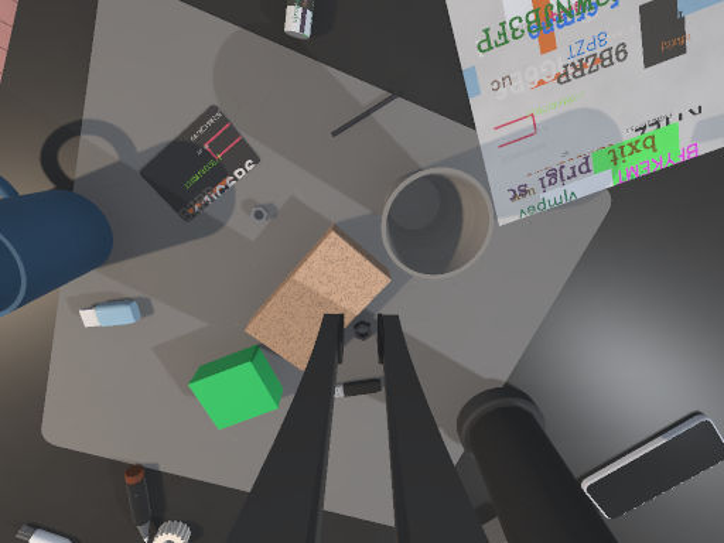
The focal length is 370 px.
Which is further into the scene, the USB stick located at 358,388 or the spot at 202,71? The USB stick located at 358,388
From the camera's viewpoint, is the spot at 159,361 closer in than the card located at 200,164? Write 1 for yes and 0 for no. 0
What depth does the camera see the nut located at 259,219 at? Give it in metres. About 0.315 metres
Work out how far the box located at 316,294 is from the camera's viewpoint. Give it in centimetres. About 31.7 centimetres
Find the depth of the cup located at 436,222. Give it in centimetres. About 31.6 centimetres
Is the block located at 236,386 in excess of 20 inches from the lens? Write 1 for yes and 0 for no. 0
